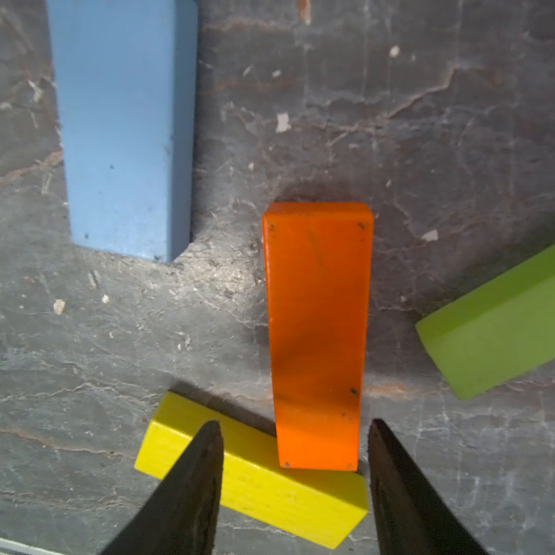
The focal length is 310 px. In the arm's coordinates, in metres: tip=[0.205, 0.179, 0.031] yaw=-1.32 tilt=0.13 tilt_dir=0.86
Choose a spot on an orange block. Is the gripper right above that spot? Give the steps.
Orange block: at (317, 236)
Where the gripper would land: (300, 420)
Error right in the picture ≈ 0.005 m
Error up in the picture ≈ 0.060 m
Picture right, in the arm's axes = (cos(yaw), sin(yaw)) = (cos(-1.32), sin(-1.32)) = (0.248, -0.969)
Picture up, in the arm's axes = (-sin(yaw), cos(yaw)) = (0.969, 0.248)
Move = error right × picture right + error up × picture up = 0.005 × (0.248, -0.969) + 0.060 × (0.969, 0.248) = (0.059, 0.010) m
Target = tip + move = (0.205, 0.179) + (0.059, 0.010) = (0.264, 0.189) m
Distance to move = √(0.059² + 0.010²) = 0.060 m
Lined up (within 0.02 m)? 0.060 ≥ 0.02, so no
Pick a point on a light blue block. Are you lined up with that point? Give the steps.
Light blue block: at (123, 45)
Where the gripper would land: (300, 420)
Error right in the picture ≈ -0.040 m
Error up in the picture ≈ 0.100 m
Picture right, in the arm's axes = (cos(yaw), sin(yaw)) = (cos(-1.32), sin(-1.32)) = (0.248, -0.969)
Picture up, in the arm's axes = (-sin(yaw), cos(yaw)) = (0.969, 0.248)
Move = error right × picture right + error up × picture up = -0.040 × (0.248, -0.969) + 0.100 × (0.969, 0.248) = (0.087, 0.064) m
Target = tip + move = (0.205, 0.179) + (0.087, 0.064) = (0.292, 0.243) m
Distance to move = √(0.087² + 0.064²) = 0.108 m
Lined up (within 0.02 m)? 0.108 ≥ 0.02, so no
